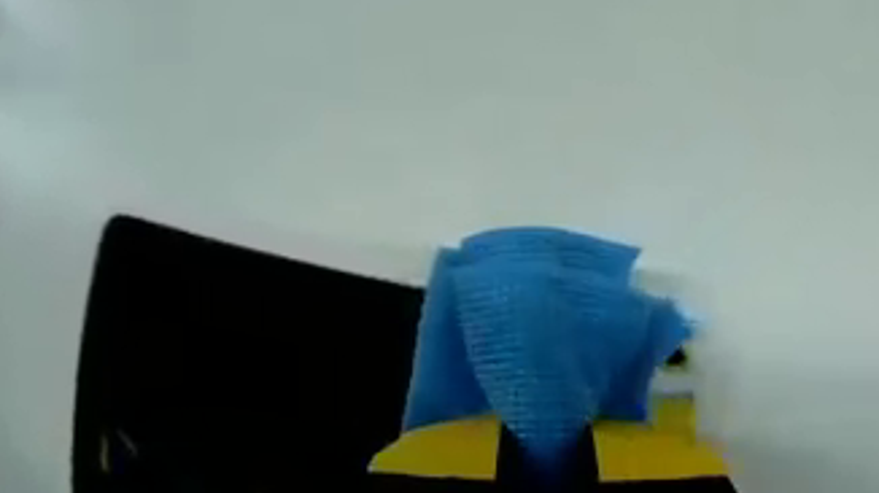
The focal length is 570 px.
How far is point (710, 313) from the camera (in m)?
0.130
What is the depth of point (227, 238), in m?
0.175
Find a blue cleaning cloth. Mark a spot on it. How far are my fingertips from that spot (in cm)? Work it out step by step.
Where the fingertips would meet: at (566, 396), depth ≈ 12.8 cm
Blue cleaning cloth: at (543, 338), depth ≈ 10.3 cm
Ahead = object depth − fingertip depth = 10.3 − 12.8 = -2.5 cm
Right of the fingertips ≈ -0.7 cm
Down from the fingertips ≈ -2.3 cm
Total distance = √(ahead² + right² + down²) = √((-2.5)² + (-0.7)² + (-2.3)²) = 3.5 cm
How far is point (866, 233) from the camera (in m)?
0.124
